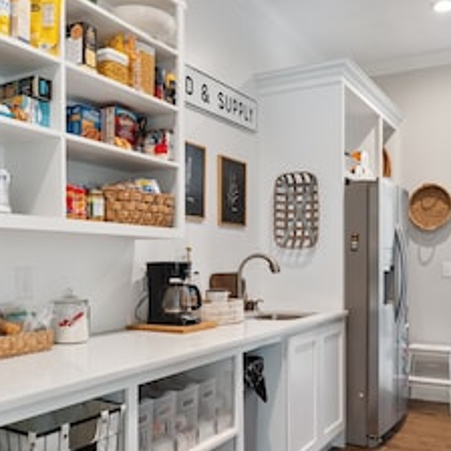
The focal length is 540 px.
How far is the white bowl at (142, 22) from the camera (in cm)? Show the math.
Edges: (112, 8), (176, 40)
Physical size ≈ 28.9 cm
Apparent size = √((176 − 112)² + (40 − 8)²) = 72 px
Distance from the camera = focal length × physical size ÷ apparent size = 540 × 28.9 ÷ 72 = 216.8 cm
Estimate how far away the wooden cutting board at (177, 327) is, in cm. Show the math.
Edges: (127, 329), (215, 326)
Physical size ≈ 38.7 cm
Apparent size = √((215 − 127)² + (329 − 326)²) = 88 px
Distance from the camera = focal length × physical size ÷ apparent size = 540 × 38.7 ÷ 88 = 237.5 cm
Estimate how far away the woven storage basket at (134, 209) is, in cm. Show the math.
Edges: (104, 201), (175, 210)
Physical size ≈ 27.8 cm
Apparent size = √((175 − 104)² + (210 − 201)²) = 72 px
Distance from the camera = focal length × physical size ÷ apparent size = 540 × 27.8 ÷ 72 = 208.5 cm
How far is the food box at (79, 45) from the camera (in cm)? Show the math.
Edges: (81, 21), (81, 65)
Physical size ≈ 15.0 cm
Apparent size = 65 − 21 = 44 px
Distance from the camera = focal length × physical size ÷ apparent size = 540 × 15.0 ÷ 44 = 184.1 cm
